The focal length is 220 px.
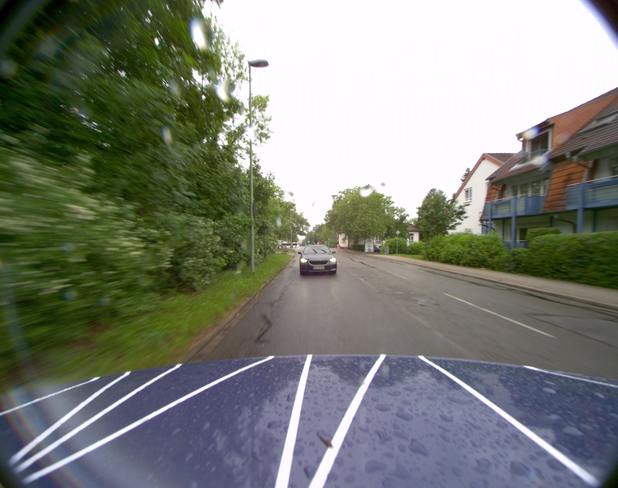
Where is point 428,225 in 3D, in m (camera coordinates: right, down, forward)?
(10.25, -1.86, 18.86)

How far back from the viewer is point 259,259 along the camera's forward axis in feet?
40.4

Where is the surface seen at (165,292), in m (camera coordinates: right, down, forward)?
(-3.40, 1.08, 5.09)

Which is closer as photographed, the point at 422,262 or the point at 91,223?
the point at 91,223

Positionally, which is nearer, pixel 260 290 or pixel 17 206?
pixel 17 206

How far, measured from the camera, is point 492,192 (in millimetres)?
16366

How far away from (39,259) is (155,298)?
9.49 ft

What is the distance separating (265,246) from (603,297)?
13892mm

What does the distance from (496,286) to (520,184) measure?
10808mm

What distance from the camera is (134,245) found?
387 centimetres

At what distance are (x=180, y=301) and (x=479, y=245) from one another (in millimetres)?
15508

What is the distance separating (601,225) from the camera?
10.6 m

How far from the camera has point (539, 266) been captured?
911 centimetres

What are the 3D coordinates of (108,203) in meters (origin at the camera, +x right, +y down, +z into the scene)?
(-3.57, -0.75, 3.84)

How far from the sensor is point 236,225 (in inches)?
326

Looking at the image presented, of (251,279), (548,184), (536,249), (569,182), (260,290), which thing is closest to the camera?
(260,290)

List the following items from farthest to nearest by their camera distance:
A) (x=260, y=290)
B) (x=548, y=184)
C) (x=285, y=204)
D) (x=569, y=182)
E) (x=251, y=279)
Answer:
(x=285, y=204)
(x=548, y=184)
(x=569, y=182)
(x=251, y=279)
(x=260, y=290)

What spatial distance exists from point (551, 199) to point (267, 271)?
642 inches

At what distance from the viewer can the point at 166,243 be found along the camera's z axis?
14.6 feet

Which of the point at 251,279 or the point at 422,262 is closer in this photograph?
the point at 251,279

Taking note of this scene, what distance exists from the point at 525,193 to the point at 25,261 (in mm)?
21703

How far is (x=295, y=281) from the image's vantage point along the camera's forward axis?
9747 mm

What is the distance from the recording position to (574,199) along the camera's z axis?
1030 cm
